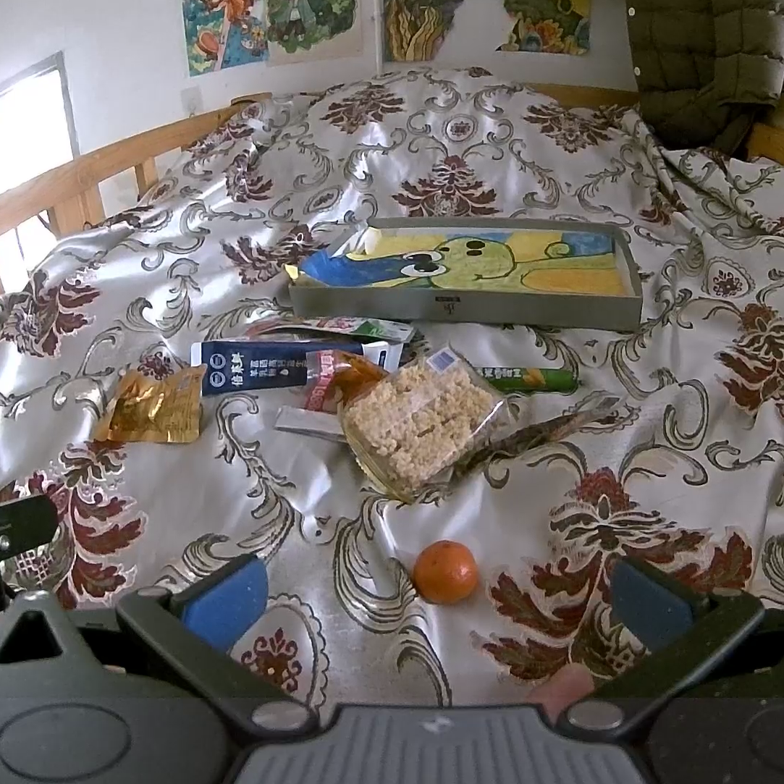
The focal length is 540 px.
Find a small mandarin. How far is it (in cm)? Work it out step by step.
Location: (446, 570)
Opposite edges: (430, 544), (459, 602)
Apparent size = √((459 - 430)² + (602 - 544)²) = 65 px
Actual size ≈ 3.5 cm
Depth = focal length · actual size / apparent size = 540 · 3.5 / 65 = 29.1 cm
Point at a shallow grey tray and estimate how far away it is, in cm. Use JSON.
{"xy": [468, 308], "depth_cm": 50.5}
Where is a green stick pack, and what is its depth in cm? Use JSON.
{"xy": [530, 379], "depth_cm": 44.2}
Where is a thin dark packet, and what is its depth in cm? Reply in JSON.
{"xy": [533, 435], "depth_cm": 37.3}
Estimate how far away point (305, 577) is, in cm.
28.3
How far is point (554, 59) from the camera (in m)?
1.13
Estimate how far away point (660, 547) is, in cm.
26.1
